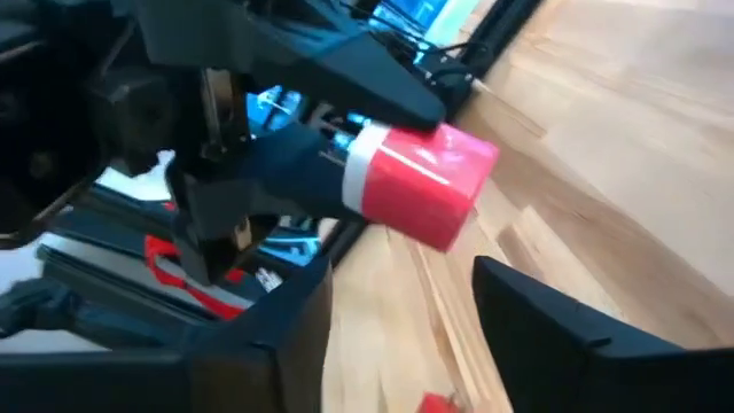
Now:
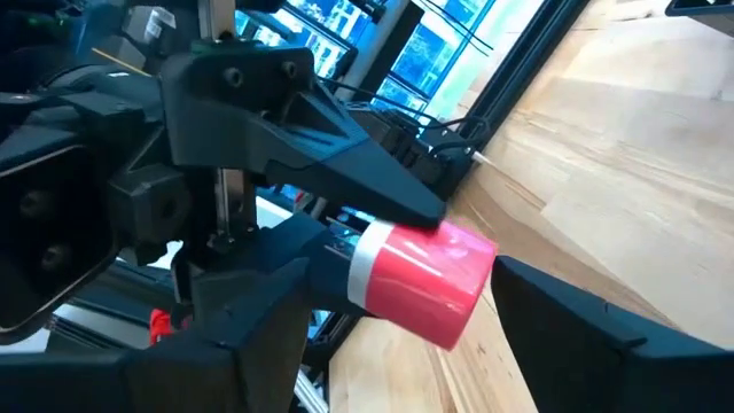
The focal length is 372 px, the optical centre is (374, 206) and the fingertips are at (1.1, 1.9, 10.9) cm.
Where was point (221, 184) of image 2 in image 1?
[208, 90]
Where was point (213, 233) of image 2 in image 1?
[205, 142]
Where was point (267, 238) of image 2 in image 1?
[261, 146]
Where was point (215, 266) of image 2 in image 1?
[210, 176]
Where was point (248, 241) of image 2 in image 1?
[242, 151]
